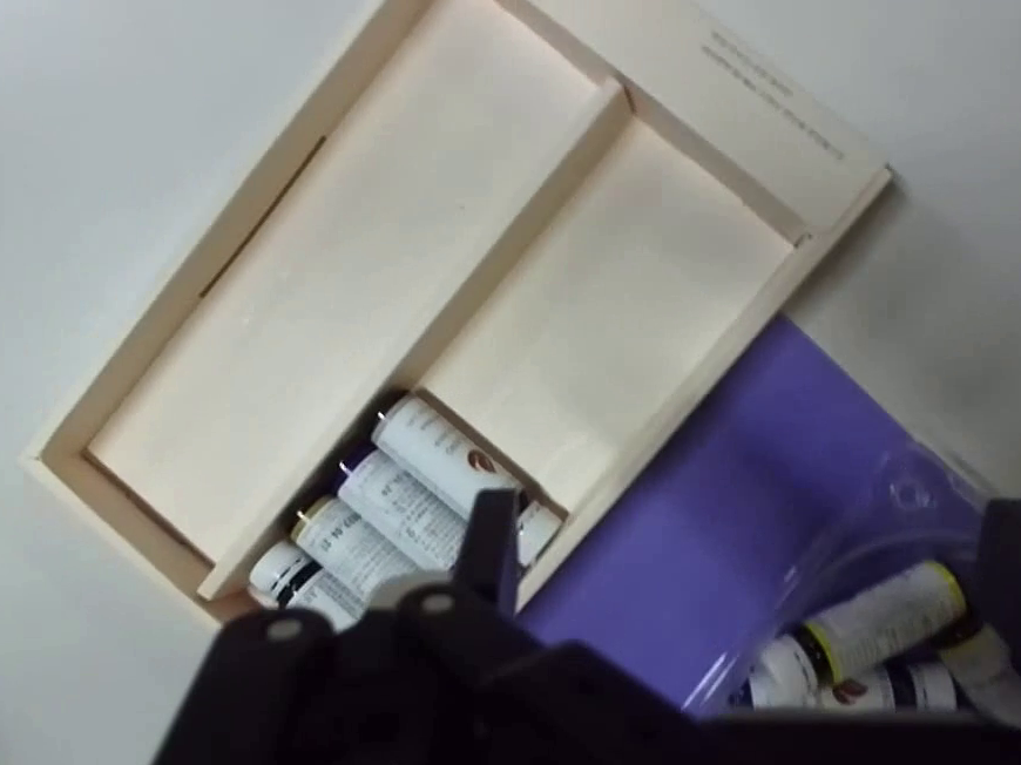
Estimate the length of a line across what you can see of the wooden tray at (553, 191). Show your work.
True size: about 18.2 cm
Edges: (264, 154), (641, 470)
Apparent size = sqrt((641 - 264)^2 + (470 - 154)^2) = 492 px
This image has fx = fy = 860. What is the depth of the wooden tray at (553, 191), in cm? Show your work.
Depth = focal length * true size / apparent size = 860 * 18.2 / 492 = 31.8 cm
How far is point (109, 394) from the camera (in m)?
0.337
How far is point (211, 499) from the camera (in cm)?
34.1
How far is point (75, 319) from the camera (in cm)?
34.9
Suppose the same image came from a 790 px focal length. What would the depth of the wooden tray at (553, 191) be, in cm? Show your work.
Depth = focal length * true size / apparent size = 790 * 18.2 / 492 = 29.2 cm
